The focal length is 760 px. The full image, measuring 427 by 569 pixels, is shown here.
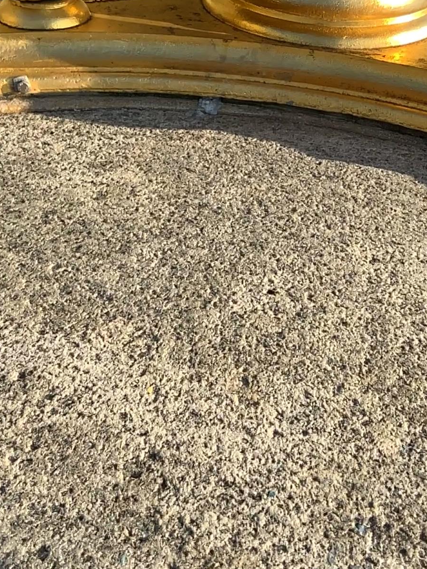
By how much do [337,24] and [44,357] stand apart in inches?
21.1

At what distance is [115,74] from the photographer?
864 mm

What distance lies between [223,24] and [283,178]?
0.25m

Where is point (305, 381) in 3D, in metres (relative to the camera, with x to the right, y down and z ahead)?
(0.07, 0.07, 0.55)

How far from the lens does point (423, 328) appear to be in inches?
23.3

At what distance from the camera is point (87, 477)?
19.0 inches

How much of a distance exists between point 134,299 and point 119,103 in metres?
0.34

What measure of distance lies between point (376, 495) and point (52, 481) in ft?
0.65

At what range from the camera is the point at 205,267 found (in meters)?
0.64

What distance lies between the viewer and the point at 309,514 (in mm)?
465

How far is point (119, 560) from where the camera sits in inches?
17.5

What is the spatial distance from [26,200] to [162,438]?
1.02ft

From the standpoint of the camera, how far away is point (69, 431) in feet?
1.68

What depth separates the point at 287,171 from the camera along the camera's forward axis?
77 cm

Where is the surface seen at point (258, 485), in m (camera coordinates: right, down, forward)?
(0.03, 0.12, 0.48)

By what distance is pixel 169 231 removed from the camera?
0.68 m

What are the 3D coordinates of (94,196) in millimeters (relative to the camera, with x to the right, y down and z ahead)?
(-112, -84, 723)
